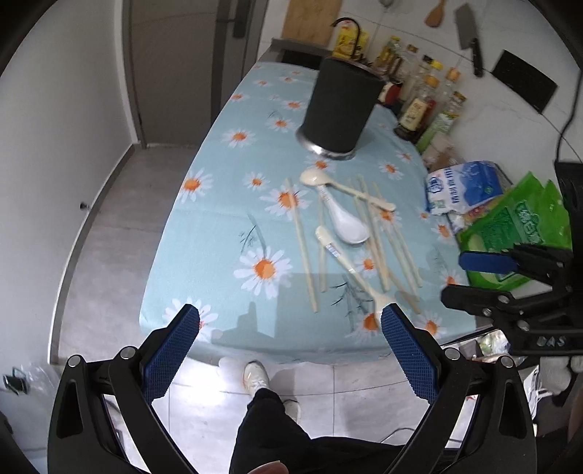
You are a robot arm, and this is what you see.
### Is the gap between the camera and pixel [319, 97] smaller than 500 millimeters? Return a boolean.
True

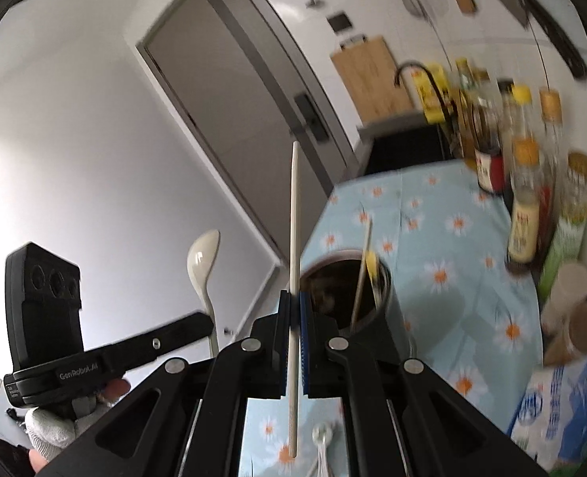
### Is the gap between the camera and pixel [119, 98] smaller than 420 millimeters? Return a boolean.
False

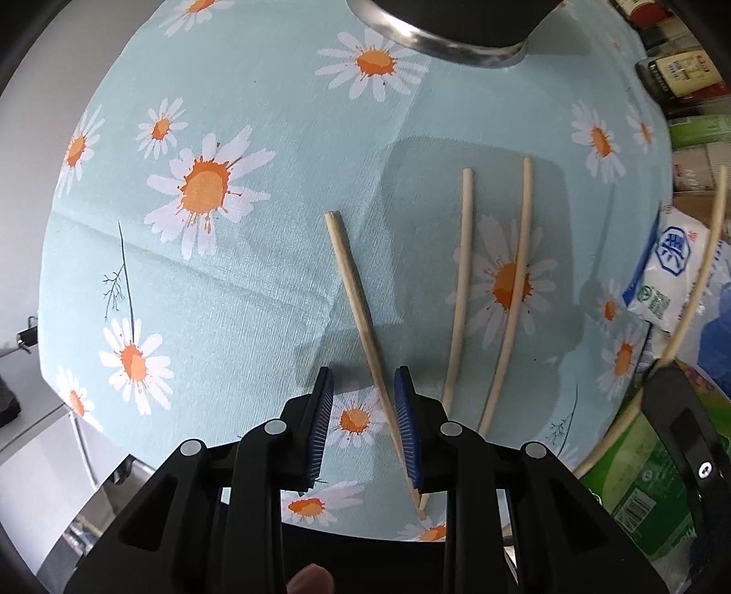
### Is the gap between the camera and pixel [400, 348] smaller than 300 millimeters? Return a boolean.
True

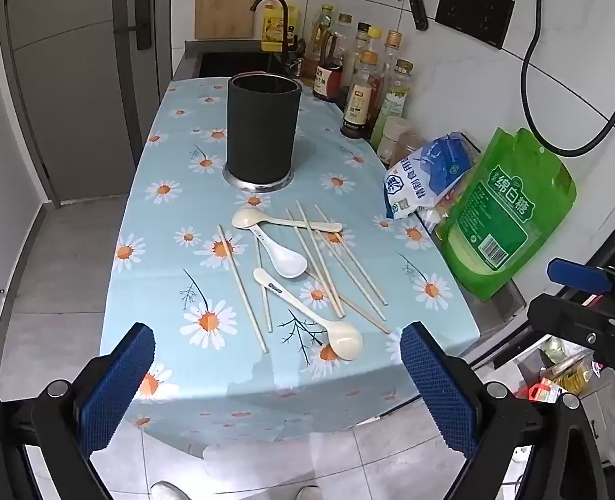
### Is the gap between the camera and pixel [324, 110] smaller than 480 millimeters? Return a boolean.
False

